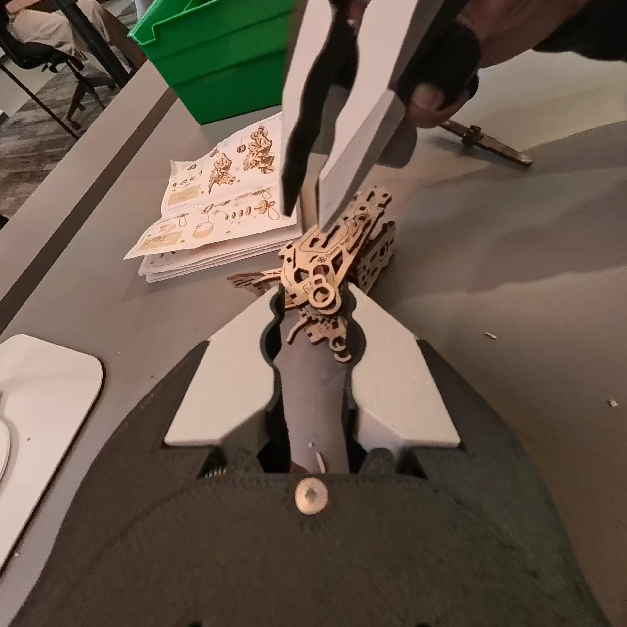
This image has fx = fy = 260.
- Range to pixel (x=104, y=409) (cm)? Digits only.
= 21.2
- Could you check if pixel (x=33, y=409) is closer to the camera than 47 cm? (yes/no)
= yes
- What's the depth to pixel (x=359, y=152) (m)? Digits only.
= 0.119
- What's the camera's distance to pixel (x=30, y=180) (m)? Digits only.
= 2.213
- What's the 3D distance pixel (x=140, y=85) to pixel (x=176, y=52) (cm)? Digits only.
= 32.4
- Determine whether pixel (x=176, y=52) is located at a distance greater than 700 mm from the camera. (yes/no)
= no
